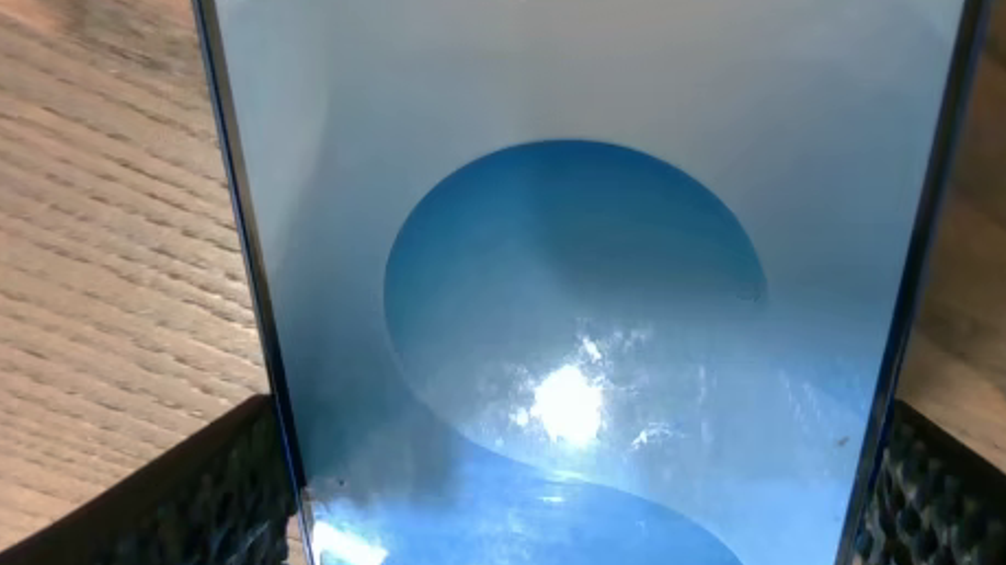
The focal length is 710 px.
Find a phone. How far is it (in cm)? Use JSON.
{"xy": [590, 55], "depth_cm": 6.8}
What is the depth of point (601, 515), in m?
0.09
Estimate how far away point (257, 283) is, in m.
0.08
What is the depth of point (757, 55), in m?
0.07
